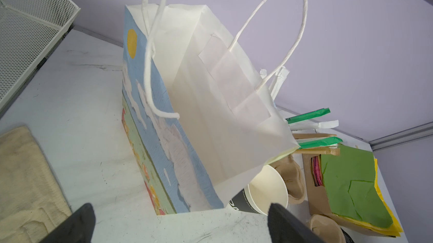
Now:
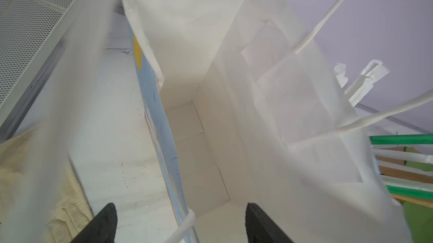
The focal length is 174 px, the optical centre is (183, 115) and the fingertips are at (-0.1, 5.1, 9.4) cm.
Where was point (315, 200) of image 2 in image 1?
[252, 141]
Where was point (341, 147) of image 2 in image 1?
[258, 99]
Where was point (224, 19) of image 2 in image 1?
[186, 35]
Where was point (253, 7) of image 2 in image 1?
[203, 26]
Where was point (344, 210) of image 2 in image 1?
[265, 138]
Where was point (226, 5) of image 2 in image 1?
[187, 25]
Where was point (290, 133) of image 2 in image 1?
[233, 101]
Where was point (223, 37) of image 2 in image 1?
[186, 48]
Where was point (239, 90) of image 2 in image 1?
[199, 83]
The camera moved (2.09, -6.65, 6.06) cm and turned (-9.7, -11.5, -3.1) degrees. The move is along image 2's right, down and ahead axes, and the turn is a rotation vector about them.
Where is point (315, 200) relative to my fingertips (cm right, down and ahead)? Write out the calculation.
In image 1: (252, 141)
Lens distortion: small
Corrected for the turn = (252, 141) rotated by (9.7, 11.5, 3.1) degrees = (294, 117)
Disparity in y = 117 - 200 = -83 px
Pixels from centre = 117 - 115 = 2 px
Depth = (focal length × move down - pixels from centre × move ahead) / disparity = (174 × (-6.65) - 2 × 6.06) / (-83) = (-1157.1 - 12.12) / (-83) = -1169.22 / (-83) = 14.1 cm
Right of the camera ≈ 10.8 cm
Down from the camera ≈ 6.5 cm
From the fingertips = (right, down, depth) - fingertips = (10.8, 6.5, 14.1) - (-0.1, 5.1, 9.4) = (10.9, 1.4, 4.7) cm
Would closing now pinch that exact spot? no
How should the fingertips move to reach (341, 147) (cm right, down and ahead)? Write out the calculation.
In image 1: (258, 99)
Lens distortion: small
Corrected for the turn = (258, 99) rotated by (9.7, 11.5, 3.1) degrees = (309, 70)
Disparity in y = 70 - 147 = -77 px
Pixels from centre = 70 - 115 = -45 px
Depth = (focal length × move down - pixels from centre × move ahead) / disparity = (174 × (-6.65) - (-45) × 6.06) / (-77) = (-1157.1 - (-272.7)) / (-77) = -884.4 / (-77) = 11.5 cm
Right of the camera = (x - centre x) × depth / focal length = (341 - 183) × 11.5 / 174 = 10.4 cm
Down from the camera = (y - centre y) × depth / focal length = (147 - 115) × 11.5 / 174 = 2.1 cm
From the fingertips = (right, down, depth) - fingertips = (10.4, 2.1, 11.5) - (-0.1, 5.1, 9.4) = (10.5, -3.0, 2.1) cm
Would closing now pinch that exact spot? no
